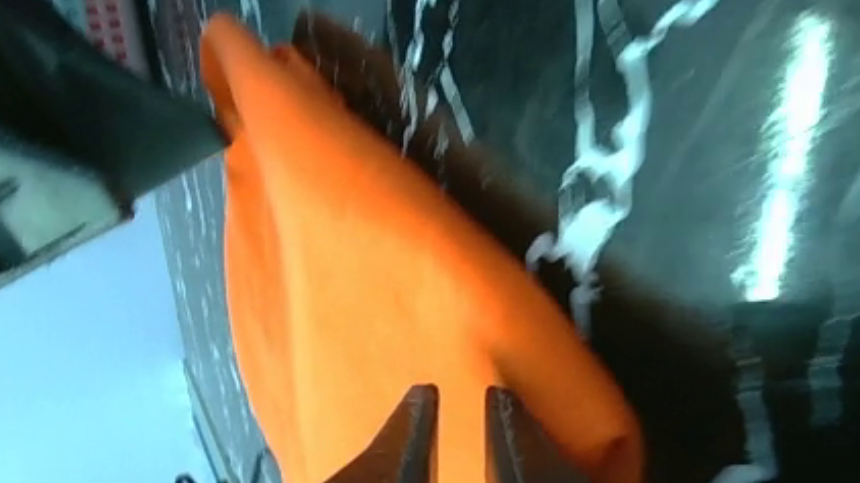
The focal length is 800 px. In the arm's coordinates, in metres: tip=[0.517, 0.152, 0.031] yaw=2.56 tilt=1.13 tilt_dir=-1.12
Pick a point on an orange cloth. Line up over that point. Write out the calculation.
Orange cloth: pixel (367, 288)
Going straight down, the gripper lands at: (478, 394)
Offset right in the picture ≈ -0.047 m
Offset up in the picture ≈ 0.006 m
Picture right, in the arm's axes = (cos(yaw), sin(yaw)) = (cos(2.56), sin(2.56)) = (-0.836, 0.549)
Picture up, in the arm's axes = (-sin(yaw), cos(yaw)) = (-0.549, -0.836)
Move = offset right × picture right + offset up × picture up = -0.047 × (-0.836, 0.549) + 0.006 × (-0.549, -0.836) = (0.036, -0.031) m
New position = tip + move = (0.517, 0.152) + (0.036, -0.031) = (0.553, 0.121) m
Length of the move = √(0.036² + (-0.031)²) = 0.048 m
Lined up before the move (within 0.02 m)? 0.048 ≥ 0.02, so no
